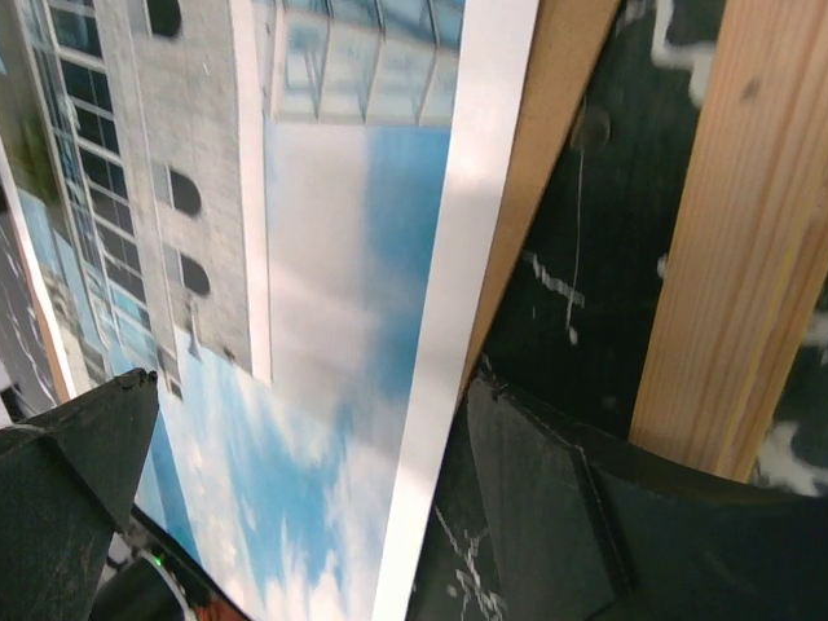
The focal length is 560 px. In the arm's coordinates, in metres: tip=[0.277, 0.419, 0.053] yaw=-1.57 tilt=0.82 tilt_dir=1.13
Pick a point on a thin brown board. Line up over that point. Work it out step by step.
Thin brown board: pixel (791, 123)
Going straight down, the gripper lands at: (380, 336)
Error right in the picture ~ 0.076 m
Error up in the picture ~ 0.074 m
Picture right, in the arm's axes = (cos(yaw), sin(yaw)) = (cos(-1.57), sin(-1.57)) = (0.001, -1.000)
Picture up, in the arm's axes = (-sin(yaw), cos(yaw)) = (1.000, 0.001)
Move = error right * picture right + error up * picture up = 0.076 * (0.001, -1.000) + 0.074 * (1.000, 0.001) = (0.074, -0.076) m
Goal = tip + move = (0.277, 0.419) + (0.074, -0.076) = (0.351, 0.343) m
Distance to move = sqrt(0.074**2 + (-0.076)**2) = 0.106 m
Lined up already (within 0.02 m)? 0.106 >= 0.02, so no
